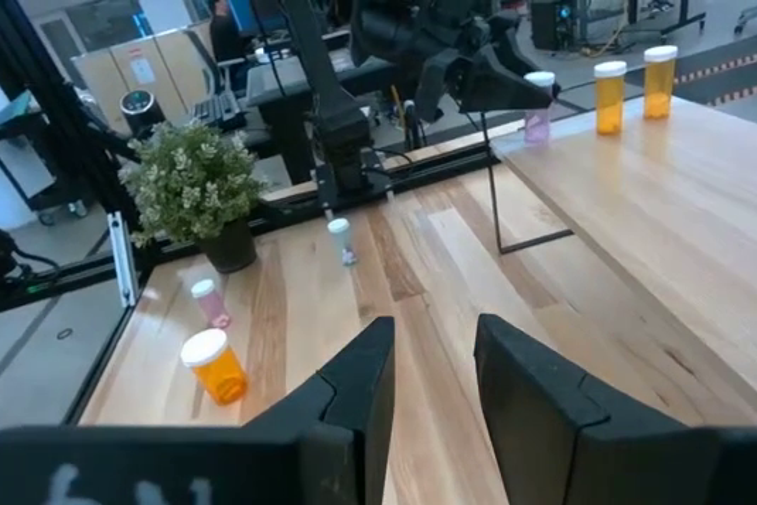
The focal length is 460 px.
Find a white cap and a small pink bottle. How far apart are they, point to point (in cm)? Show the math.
White cap: pixel (204, 347), depth ≈ 43.5 cm
Small pink bottle: pixel (204, 290), depth ≈ 53.9 cm
Difference across the image ≈ 6.4 cm
Depth difference = 53.9 − 43.5 = 10.4 cm
Straight-line distance = √(difference across the image² + depth difference²) = √(6.4² + 10.4²) = 12.2 cm
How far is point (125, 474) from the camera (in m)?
0.04
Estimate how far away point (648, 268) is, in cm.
26.6
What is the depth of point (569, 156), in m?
0.41
